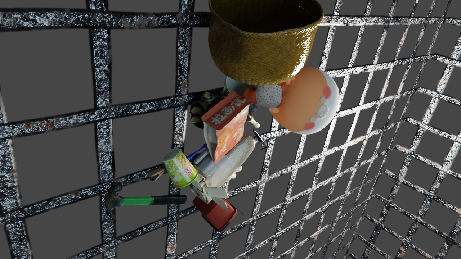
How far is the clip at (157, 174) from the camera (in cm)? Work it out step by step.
Edge pixels: (149, 178), (164, 169)
Physical size parallel to the image plane ≈ 6.0 cm
Size in pixels = √((164 - 149)² + (178 - 169)²) = 17 px
Focal length ≈ 330 px
Depth = focal length · physical size / size in pixels = 330 · 6.0 / 17 = 116.5 cm
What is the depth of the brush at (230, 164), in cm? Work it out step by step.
Edge pixels: (253, 137), (211, 187)
Physical size parallel to the image plane ≈ 25.5 cm
Size in pixels = √((253 - 211)² + (187 - 137)²) = 65 px
Depth = focal length · physical size / size in pixels = 330 · 25.5 / 65 = 129.5 cm
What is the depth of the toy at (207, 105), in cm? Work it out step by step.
Edge pixels: (225, 83), (194, 125)
Physical size parallel to the image plane ≈ 17.6 cm
Size in pixels = √((225 - 194)² + (125 - 83)²) = 52 px
Depth = focal length · physical size / size in pixels = 330 · 17.6 / 52 = 111.7 cm
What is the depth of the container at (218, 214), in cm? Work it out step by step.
Edge pixels: (196, 197), (226, 227)
Physical size parallel to the image plane ≈ 17.3 cm
Size in pixels = √((226 - 196)² + (227 - 197)²) = 42 px
Depth = focal length · physical size / size in pixels = 330 · 17.3 / 42 = 135.9 cm
